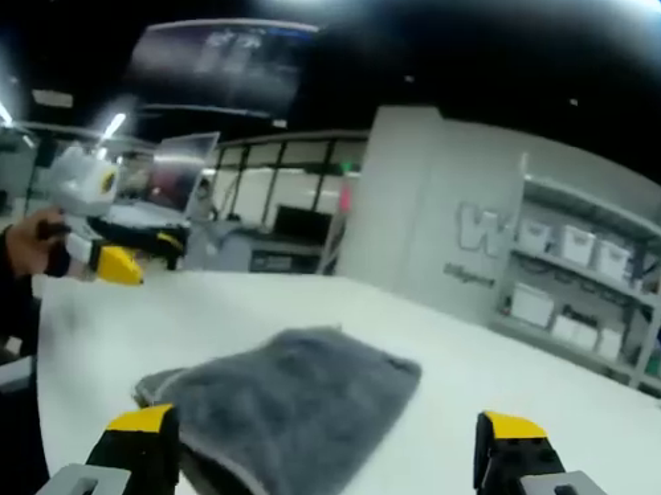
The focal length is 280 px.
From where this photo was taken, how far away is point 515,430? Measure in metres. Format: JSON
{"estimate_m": 0.067}
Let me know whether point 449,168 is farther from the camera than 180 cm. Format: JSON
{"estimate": true}
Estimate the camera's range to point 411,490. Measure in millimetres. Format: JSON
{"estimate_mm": 162}
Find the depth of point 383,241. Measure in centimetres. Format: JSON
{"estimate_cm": 304.7}
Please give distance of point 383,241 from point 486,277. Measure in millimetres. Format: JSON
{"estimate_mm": 1172}
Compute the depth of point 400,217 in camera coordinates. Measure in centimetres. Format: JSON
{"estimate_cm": 296.0}
